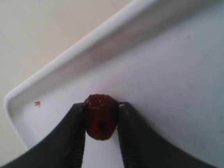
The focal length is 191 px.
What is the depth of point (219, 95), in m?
0.089
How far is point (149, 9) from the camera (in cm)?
9.1
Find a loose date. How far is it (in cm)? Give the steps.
Location: (100, 116)
Edge pixels: (101, 94), (101, 140)
Apparent size = 140 - 94 = 46 px
Actual size ~ 2.7 cm
Distance from the camera = focal length * actual size / apparent size = 191 * 2.7 / 46 = 11.2 cm
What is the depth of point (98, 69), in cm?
12.3
